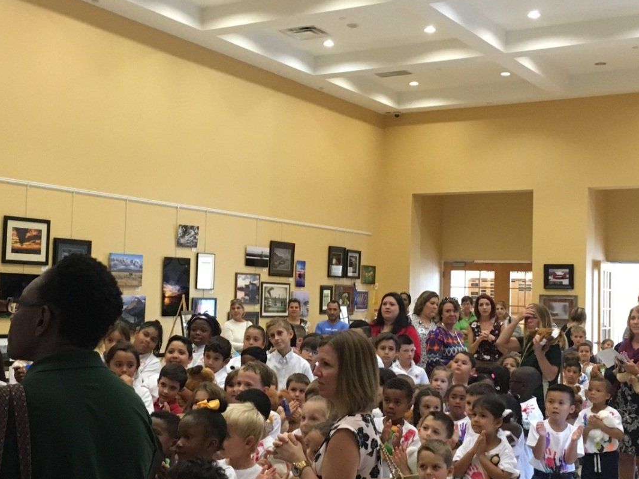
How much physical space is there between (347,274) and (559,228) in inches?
165

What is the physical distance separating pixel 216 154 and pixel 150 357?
672 cm

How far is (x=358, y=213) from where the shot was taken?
18735 mm

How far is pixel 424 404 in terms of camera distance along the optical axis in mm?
5700

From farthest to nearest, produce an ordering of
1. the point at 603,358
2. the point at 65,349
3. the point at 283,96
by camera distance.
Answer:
the point at 283,96 > the point at 603,358 > the point at 65,349

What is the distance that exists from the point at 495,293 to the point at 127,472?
19068 millimetres

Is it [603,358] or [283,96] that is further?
[283,96]

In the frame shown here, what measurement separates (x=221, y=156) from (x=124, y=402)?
12559 mm

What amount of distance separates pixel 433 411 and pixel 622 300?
15455mm

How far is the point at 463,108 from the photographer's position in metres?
18.9

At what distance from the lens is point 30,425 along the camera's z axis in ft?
6.62

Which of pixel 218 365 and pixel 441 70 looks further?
pixel 441 70

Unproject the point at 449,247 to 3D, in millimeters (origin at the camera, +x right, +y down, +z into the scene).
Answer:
(2978, 195, 21314)

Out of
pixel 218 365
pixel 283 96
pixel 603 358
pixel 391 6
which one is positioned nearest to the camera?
pixel 218 365

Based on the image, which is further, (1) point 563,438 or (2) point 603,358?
(2) point 603,358

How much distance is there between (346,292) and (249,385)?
39.4 ft

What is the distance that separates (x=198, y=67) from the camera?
1419cm

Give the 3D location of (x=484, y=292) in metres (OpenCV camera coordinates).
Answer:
(3.70, 1.19, 20.91)

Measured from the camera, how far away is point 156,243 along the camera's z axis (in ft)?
43.0

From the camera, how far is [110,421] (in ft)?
7.03

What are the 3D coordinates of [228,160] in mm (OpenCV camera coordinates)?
(-1481, -1268, 14745)

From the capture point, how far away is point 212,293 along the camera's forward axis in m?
14.3

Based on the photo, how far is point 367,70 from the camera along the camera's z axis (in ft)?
53.6
